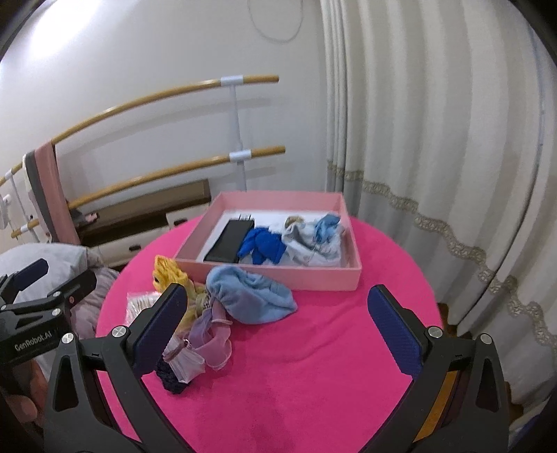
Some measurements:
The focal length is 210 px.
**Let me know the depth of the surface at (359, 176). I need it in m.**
approximately 1.429m

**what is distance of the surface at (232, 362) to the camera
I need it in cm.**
approximately 21.9cm

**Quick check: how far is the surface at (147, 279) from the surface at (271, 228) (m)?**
approximately 0.273m

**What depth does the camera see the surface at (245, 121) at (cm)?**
approximately 147.3cm

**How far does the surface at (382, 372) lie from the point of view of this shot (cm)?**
approximately 18.5cm

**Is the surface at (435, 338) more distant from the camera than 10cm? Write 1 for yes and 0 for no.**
0

